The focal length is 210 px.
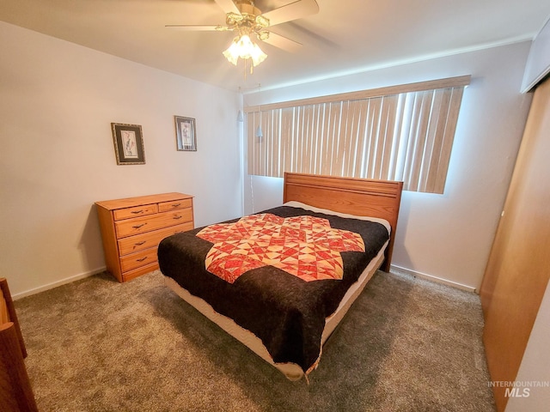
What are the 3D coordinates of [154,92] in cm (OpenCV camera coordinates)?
(-159, -150, 282)

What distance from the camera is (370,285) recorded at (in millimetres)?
2471

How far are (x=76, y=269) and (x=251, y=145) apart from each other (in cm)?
306

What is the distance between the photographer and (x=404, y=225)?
2.71m

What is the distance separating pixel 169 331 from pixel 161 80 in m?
3.00

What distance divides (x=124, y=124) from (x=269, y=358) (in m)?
2.93

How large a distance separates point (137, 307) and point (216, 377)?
1131mm

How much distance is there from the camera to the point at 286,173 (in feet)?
11.5

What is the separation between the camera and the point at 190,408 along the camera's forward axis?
1.24 m

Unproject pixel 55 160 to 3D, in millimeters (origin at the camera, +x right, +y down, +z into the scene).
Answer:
(-2263, -474, 2203)

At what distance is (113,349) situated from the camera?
161cm

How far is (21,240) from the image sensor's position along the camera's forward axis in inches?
83.0

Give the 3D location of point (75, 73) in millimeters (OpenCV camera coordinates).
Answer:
(-2076, -1379, 2221)

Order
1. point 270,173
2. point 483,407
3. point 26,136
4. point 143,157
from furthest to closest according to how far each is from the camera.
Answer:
point 270,173
point 143,157
point 26,136
point 483,407

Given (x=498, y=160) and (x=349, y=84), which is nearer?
(x=498, y=160)

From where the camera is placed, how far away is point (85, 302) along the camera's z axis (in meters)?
2.11

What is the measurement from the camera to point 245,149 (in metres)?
4.21

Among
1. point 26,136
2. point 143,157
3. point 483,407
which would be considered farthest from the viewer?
point 143,157

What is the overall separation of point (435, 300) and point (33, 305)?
4.00 metres

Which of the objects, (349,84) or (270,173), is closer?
(349,84)

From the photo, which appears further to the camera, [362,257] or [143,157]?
[143,157]

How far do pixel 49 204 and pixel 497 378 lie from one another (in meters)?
4.00

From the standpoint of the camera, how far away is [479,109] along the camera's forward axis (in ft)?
7.04
